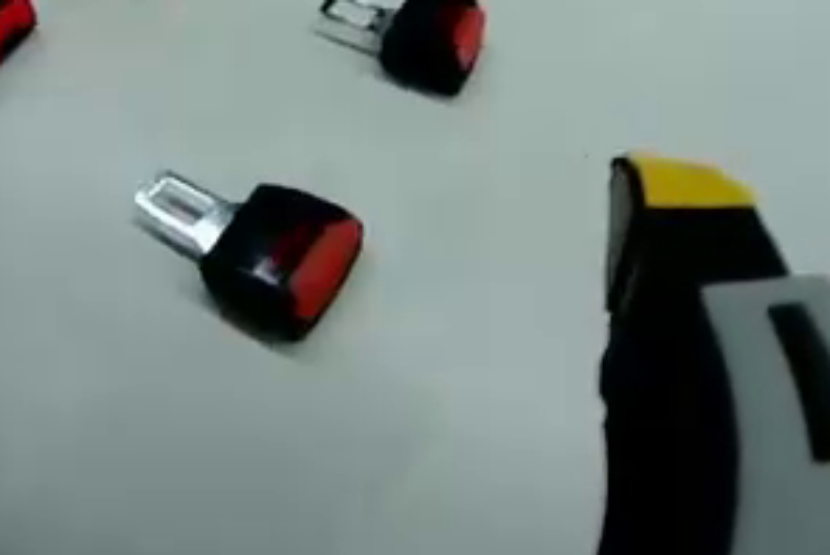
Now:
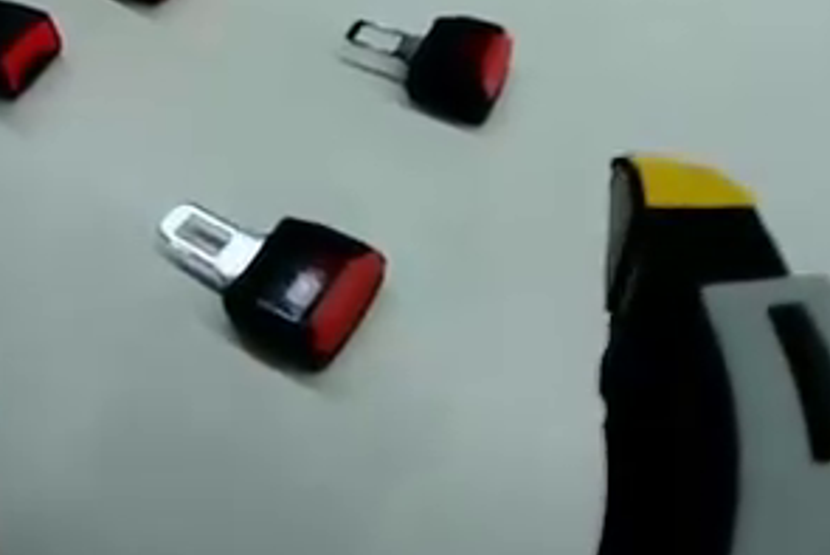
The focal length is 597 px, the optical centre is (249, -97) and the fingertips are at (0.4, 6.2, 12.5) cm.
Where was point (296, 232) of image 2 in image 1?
[273, 198]
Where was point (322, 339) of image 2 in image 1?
[302, 307]
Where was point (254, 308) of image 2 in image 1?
[233, 276]
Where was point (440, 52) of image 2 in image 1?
[413, 25]
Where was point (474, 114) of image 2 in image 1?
[448, 85]
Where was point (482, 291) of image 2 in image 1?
[459, 260]
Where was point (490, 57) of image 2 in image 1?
[464, 30]
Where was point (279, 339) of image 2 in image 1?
[259, 308]
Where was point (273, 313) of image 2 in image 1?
[254, 280]
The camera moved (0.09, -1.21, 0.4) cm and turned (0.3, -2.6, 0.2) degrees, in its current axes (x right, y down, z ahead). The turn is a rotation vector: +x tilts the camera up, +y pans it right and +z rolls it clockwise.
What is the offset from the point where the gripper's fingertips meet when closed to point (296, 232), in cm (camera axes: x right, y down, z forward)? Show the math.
Same point in image 1: (273, 198)
Lens distortion: too large to triangulate
Depth ≈ 19.6 cm
Right of the camera ≈ 1.8 cm
Down from the camera ≈ 12.1 cm
Offset = (right, down, depth) − fingertips = (1.8, 12.1, 19.6) − (0.4, 6.2, 12.5) = (1.4, 5.9, 7.1) cm
Between the fingers? no
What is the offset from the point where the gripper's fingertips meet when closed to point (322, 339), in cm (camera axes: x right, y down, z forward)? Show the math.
Same point in image 1: (302, 307)
Lens distortion: too large to triangulate
Depth ≈ 16.0 cm
Right of the camera ≈ 2.4 cm
Down from the camera ≈ 14.6 cm
Offset = (right, down, depth) − fingertips = (2.4, 14.6, 16.0) − (0.4, 6.2, 12.5) = (2.0, 8.4, 3.5) cm
Between the fingers? no
